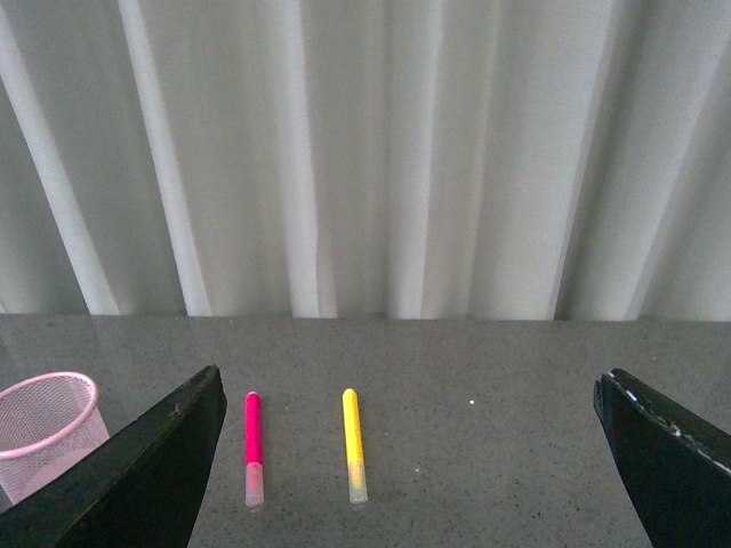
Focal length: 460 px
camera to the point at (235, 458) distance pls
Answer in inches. 17.3 in
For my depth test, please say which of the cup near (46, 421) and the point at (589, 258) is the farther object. the point at (589, 258)
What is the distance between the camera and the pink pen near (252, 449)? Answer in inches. 17.2 in
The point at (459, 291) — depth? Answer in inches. 26.7 in
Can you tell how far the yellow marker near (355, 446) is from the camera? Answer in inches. 17.2 in
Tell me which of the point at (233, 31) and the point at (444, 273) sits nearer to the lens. the point at (233, 31)
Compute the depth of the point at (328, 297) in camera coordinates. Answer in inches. 25.3 in
